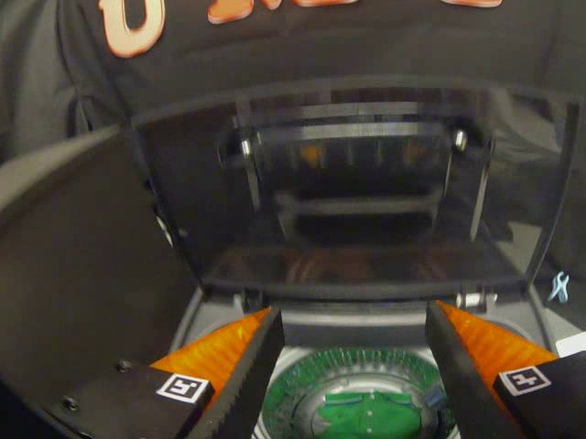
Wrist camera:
the spot at x=452, y=351 distance from lens (inches): 4
the spot at x=521, y=36 or the spot at x=504, y=311 farther away: spot at x=521, y=36
farther of the spot at x=427, y=6 and the spot at x=182, y=37: spot at x=182, y=37
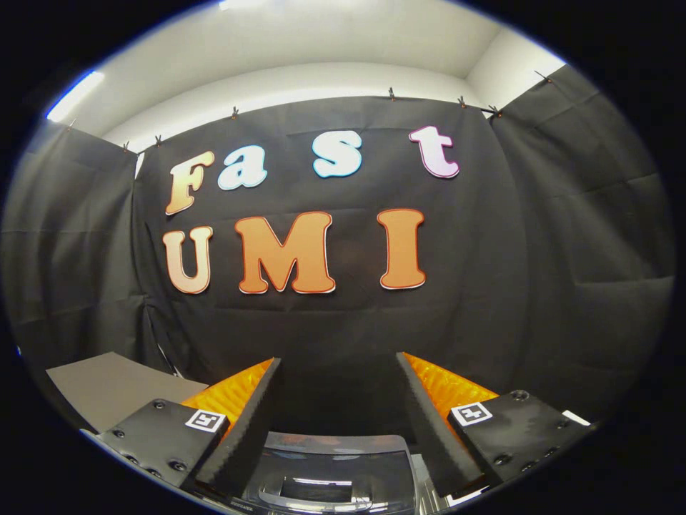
the spot at x=193, y=320 distance from lens (inches): 36
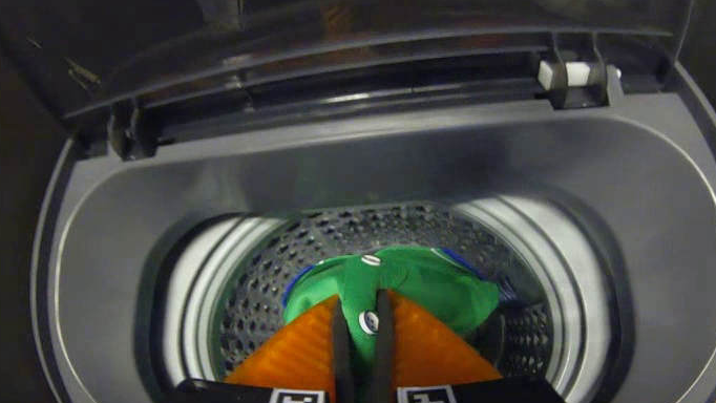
the spot at x=269, y=372 distance from lens (inches): 4
